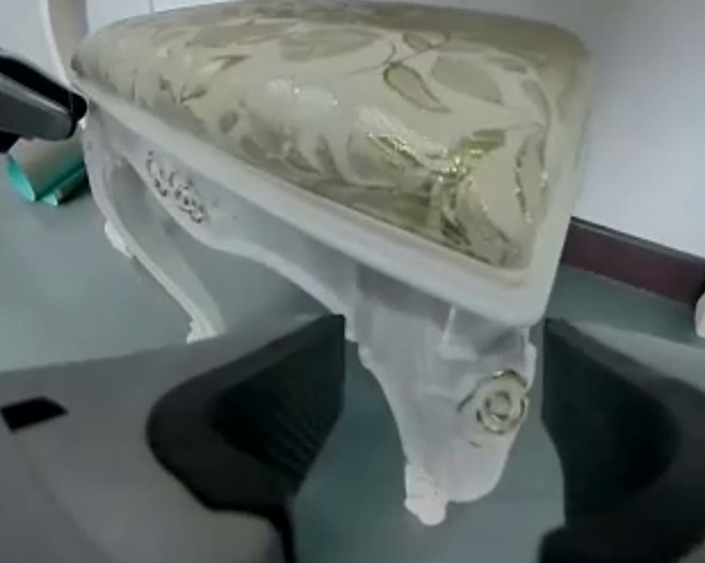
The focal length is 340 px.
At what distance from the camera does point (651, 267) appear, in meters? Around 0.435m.
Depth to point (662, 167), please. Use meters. Around 0.333m.
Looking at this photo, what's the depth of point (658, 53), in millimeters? Around 239mm.
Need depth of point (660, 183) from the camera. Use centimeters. Around 35.0cm.
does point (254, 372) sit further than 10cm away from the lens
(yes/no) No.
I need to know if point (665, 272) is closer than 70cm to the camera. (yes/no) Yes.
